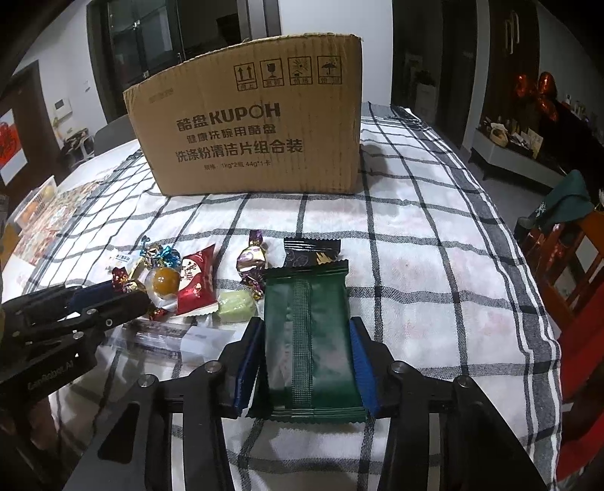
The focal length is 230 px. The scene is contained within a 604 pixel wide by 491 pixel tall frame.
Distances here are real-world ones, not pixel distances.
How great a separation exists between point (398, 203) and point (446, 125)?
3.137 metres

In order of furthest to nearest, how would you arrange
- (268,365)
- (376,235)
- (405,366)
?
(376,235), (268,365), (405,366)

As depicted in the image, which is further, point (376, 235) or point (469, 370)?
point (376, 235)

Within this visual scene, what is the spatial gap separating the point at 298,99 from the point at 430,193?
0.536 feet

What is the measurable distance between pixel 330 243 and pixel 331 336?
0.245 ft

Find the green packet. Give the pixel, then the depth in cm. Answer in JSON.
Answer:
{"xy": [307, 340], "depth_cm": 10.9}

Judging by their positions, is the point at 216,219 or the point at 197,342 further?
the point at 216,219

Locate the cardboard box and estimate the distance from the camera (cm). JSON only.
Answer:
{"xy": [257, 124], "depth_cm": 16.7}

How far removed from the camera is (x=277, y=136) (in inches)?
6.92

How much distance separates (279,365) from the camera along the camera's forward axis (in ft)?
0.335

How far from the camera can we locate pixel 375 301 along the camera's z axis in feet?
0.470

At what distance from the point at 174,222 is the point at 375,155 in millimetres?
257

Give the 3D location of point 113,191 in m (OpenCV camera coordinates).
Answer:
(-0.355, -0.127, 0.307)

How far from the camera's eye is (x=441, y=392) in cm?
6.3

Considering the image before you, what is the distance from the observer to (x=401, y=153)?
28.1 centimetres

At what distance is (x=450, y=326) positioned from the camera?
125 millimetres

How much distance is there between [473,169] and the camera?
1683mm

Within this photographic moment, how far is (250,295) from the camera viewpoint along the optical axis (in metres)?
0.144

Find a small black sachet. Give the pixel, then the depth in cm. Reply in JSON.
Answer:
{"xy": [311, 250], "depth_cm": 16.2}

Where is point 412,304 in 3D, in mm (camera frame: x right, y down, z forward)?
(70, 29, 139)
